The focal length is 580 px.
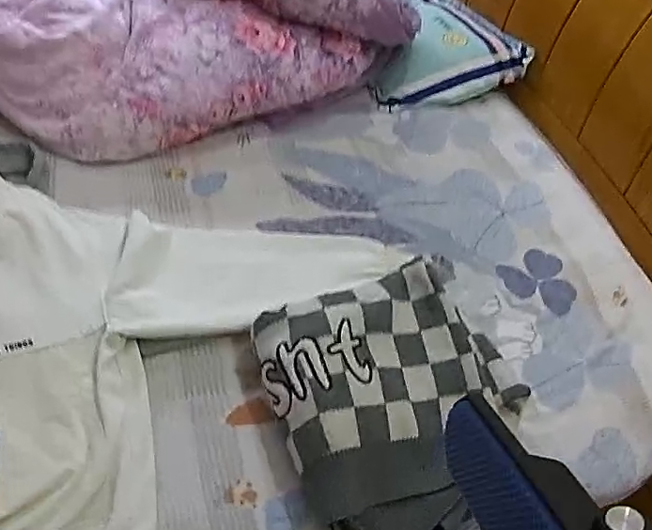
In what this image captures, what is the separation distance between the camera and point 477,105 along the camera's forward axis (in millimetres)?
1249

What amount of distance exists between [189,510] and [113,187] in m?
0.539

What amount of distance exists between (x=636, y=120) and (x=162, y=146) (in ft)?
2.926

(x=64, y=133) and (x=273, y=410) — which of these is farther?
(x=64, y=133)

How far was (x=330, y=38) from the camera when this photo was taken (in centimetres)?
106.1

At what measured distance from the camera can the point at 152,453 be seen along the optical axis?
2.009 feet

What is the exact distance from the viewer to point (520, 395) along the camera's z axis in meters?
0.698

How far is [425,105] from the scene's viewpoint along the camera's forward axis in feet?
3.961

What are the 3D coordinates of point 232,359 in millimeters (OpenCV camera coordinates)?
(-118, 121, 732)

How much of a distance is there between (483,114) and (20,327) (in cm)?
102.3

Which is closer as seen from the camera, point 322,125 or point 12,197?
point 12,197

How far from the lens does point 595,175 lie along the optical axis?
1.102m

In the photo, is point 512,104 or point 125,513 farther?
point 512,104

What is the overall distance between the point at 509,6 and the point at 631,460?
1029mm

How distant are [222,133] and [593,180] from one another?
0.756 metres

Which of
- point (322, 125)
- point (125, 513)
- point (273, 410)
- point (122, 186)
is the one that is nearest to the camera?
point (125, 513)

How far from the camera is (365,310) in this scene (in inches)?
28.52

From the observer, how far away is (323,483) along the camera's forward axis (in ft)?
1.933

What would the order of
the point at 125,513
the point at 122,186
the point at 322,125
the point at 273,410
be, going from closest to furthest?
the point at 125,513, the point at 273,410, the point at 122,186, the point at 322,125

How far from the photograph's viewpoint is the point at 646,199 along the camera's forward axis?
38.68 inches

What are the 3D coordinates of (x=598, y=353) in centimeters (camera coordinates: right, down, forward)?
(44.8, 14.4, 86.2)

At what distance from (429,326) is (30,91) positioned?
77.1 cm

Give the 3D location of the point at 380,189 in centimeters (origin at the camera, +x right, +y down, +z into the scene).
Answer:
(9.8, -13.2, 101.6)
